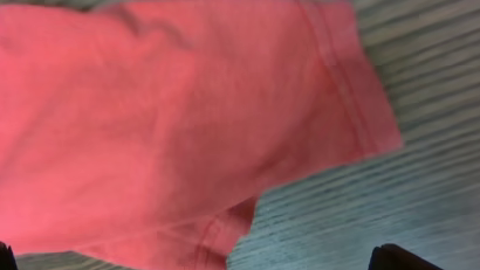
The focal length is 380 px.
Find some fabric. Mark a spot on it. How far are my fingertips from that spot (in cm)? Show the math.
Where the fingertips would meet: at (190, 263), depth ≈ 9.5 cm
Fabric: at (49, 130), depth ≈ 22.8 cm
Ahead = object depth - fingertip depth = 22.8 - 9.5 = 13.3 cm
Right of the fingertips ≈ -8.5 cm
Down from the fingertips ≈ -3.1 cm
Distance = sqrt(ahead^2 + right^2 + down^2) = sqrt(13.3^2 + (-8.5)^2 + (-3.1)^2) = 16.1 cm
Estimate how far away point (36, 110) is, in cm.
22.7
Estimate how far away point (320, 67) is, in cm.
18.1
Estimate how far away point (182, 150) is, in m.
0.210
